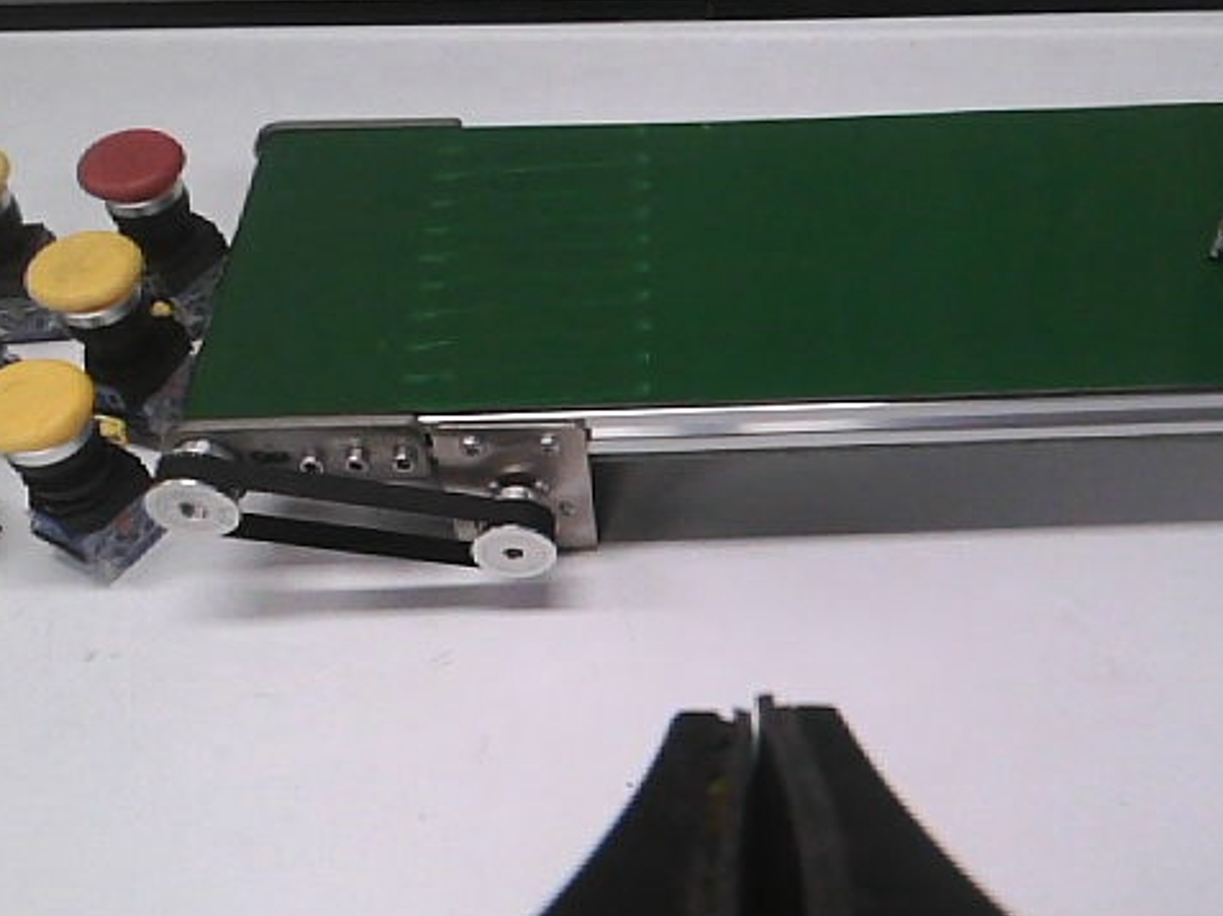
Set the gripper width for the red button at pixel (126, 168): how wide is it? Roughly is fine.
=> 4 cm
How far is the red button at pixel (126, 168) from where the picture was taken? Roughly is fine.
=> 47 cm
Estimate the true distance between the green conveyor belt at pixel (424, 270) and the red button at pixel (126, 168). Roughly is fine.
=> 13 cm
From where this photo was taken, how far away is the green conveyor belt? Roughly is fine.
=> 44 cm
